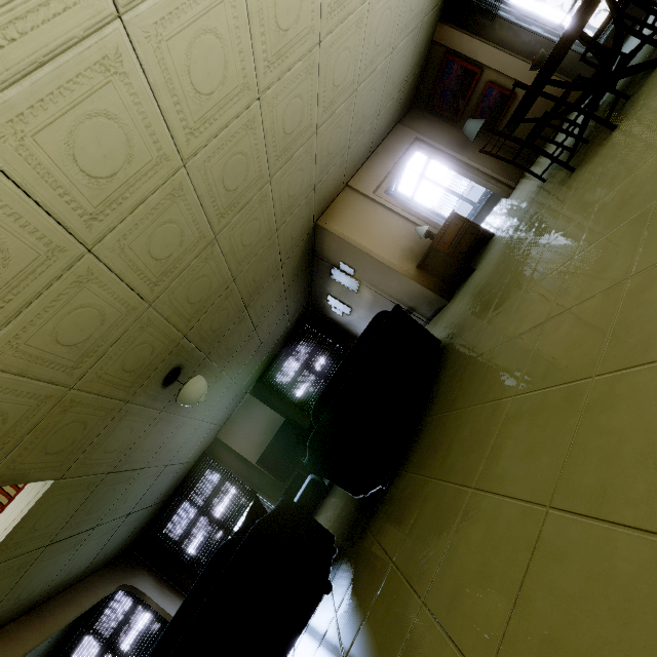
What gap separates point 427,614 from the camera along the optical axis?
4.17ft

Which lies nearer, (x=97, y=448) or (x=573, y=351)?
(x=573, y=351)

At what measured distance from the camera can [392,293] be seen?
650 cm

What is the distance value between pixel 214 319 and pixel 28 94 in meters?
3.25

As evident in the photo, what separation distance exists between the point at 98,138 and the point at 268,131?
1.83 m

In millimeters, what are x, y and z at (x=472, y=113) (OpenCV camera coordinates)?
(2938, -4381, 6691)

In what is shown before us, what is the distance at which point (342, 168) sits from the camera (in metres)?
5.76

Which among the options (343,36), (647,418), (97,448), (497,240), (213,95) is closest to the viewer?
(647,418)

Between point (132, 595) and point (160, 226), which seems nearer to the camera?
point (160, 226)

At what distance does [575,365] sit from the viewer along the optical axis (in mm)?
1336

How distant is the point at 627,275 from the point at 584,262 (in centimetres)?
49

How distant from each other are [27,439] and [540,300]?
4.21 metres

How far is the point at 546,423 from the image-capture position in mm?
1288

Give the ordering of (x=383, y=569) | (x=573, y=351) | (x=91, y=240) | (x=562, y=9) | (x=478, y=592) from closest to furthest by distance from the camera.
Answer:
(x=478, y=592) < (x=573, y=351) < (x=383, y=569) < (x=91, y=240) < (x=562, y=9)

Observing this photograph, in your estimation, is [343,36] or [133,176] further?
[343,36]

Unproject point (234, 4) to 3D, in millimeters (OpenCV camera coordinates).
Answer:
(-657, -2265, 2297)

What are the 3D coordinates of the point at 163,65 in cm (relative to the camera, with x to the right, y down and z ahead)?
(-106, -169, 211)

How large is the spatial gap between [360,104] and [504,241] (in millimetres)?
2965

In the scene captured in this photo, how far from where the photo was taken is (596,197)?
2.21 m

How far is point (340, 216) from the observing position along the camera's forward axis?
613cm

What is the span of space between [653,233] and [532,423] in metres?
0.95

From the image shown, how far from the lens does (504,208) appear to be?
624 cm

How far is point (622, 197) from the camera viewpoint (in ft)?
6.07
